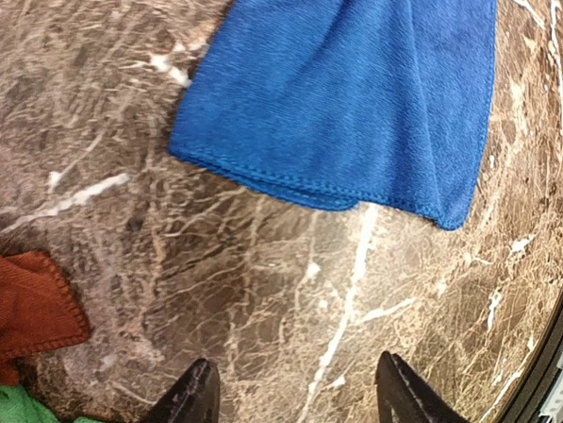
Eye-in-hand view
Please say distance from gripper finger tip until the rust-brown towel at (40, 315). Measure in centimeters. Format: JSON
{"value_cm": 13.6}

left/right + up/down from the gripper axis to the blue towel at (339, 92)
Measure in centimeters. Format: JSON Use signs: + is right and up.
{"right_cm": 2.1, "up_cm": 7.4}

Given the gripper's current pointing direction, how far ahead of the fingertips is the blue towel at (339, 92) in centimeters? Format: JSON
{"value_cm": 9.7}

